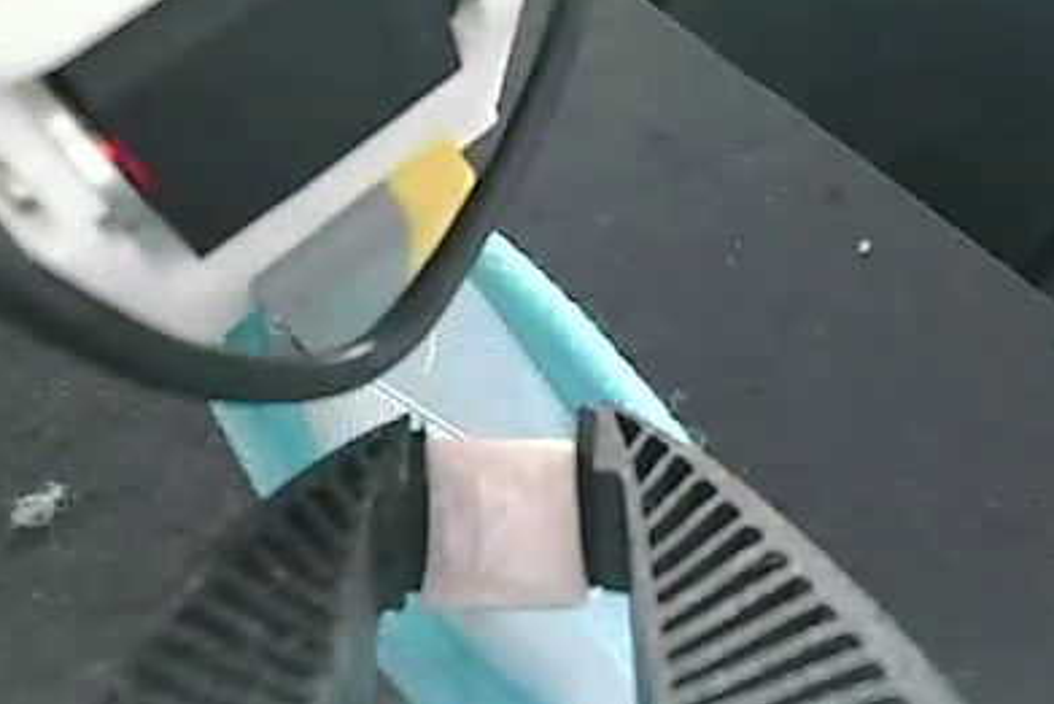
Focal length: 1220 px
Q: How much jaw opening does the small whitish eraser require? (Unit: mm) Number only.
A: 16
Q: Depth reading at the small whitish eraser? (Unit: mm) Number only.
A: 132
